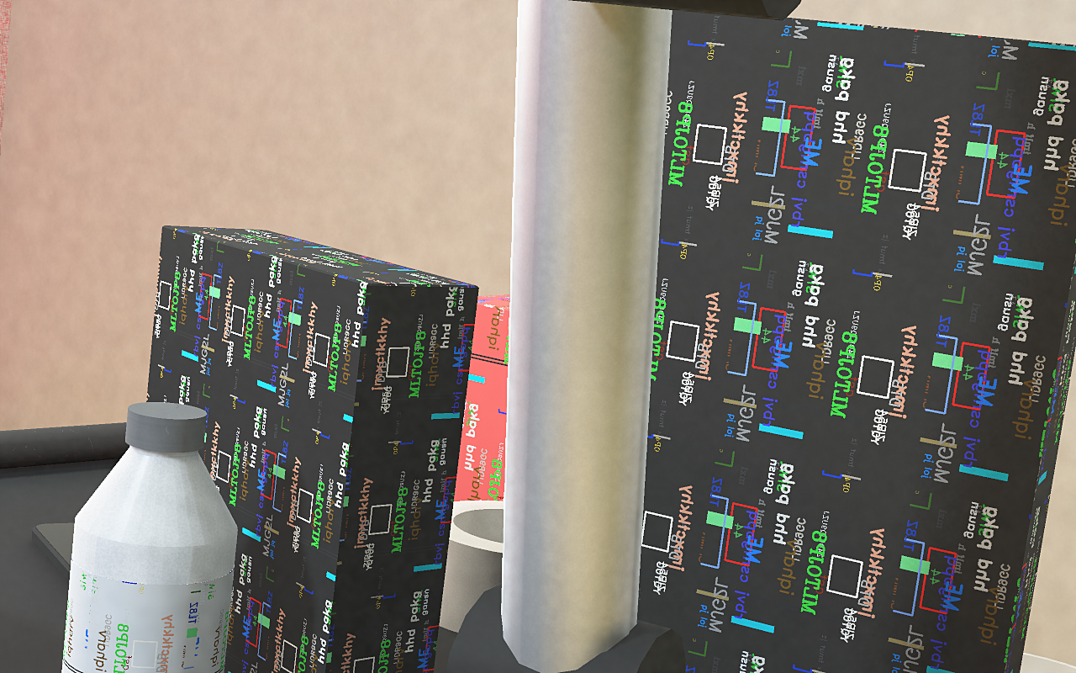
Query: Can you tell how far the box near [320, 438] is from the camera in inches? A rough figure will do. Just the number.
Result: 26
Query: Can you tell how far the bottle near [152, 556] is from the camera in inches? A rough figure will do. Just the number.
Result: 24
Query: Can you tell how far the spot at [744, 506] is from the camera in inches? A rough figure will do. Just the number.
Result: 27
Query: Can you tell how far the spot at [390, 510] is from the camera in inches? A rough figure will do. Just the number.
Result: 26
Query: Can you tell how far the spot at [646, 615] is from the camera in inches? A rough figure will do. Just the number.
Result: 28
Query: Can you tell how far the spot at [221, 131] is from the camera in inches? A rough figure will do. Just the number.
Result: 156
